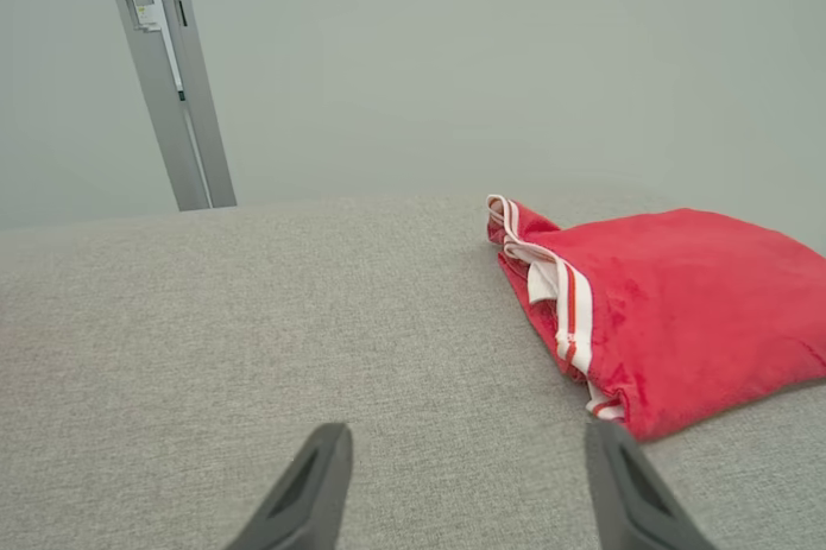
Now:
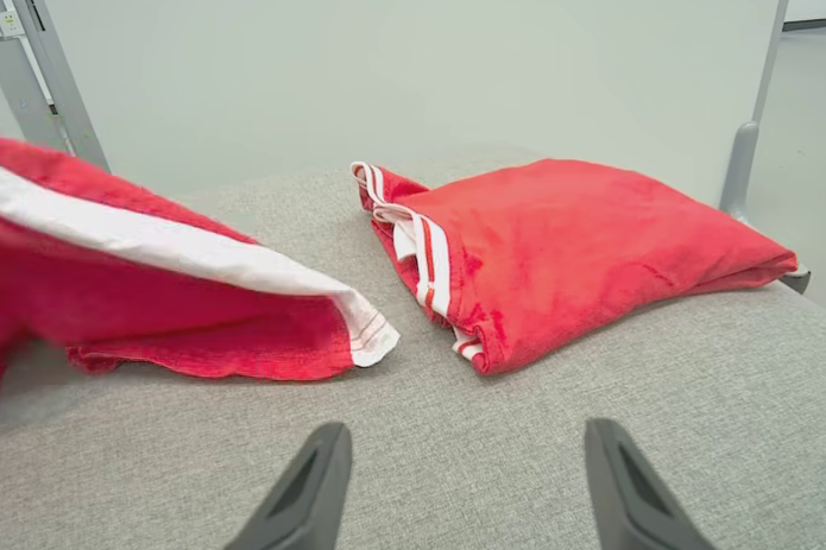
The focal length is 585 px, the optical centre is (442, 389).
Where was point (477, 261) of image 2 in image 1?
[620, 316]
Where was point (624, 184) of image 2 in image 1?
[771, 247]
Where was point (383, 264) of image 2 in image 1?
[509, 303]
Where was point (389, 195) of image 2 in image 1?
[523, 231]
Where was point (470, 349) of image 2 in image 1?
[606, 411]
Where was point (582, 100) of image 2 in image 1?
[701, 142]
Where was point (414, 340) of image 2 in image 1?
[543, 391]
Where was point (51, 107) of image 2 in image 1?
[182, 100]
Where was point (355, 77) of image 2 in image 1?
[476, 99]
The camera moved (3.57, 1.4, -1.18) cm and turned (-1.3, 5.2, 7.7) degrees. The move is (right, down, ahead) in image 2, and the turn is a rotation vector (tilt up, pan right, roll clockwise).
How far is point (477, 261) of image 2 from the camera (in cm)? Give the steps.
In image 1: (620, 316)
Lens distortion: small
Corrected for the turn = (620, 316) rotated by (1.3, -5.2, -7.7) degrees = (552, 285)
Parallax in x = 552 - 477 = 75 px
Pixels from centre = 552 - 442 = 110 px
Depth = (focal length × move right - pixels from centre × move ahead) / parallax = (585 × 3.57 - 110 × (-1.18)) / 75 = (2088.45 - (-129.8)) / 75 = 2218.25 / 75 = 29.6 cm
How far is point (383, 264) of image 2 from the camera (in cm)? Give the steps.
In image 1: (509, 303)
Lens distortion: small
Corrected for the turn = (509, 303) rotated by (1.3, -5.2, -7.7) degrees = (443, 285)
Parallax in x = 443 - 383 = 60 px
Pixels from centre = 443 - 442 = 1 px
Depth = (focal length × move right - pixels from centre × move ahead) / parallax = (585 × 3.57 - 1 × (-1.18)) / 60 = (2088.45 - (-1.18)) / 60 = 2089.63 / 60 = 34.8 cm
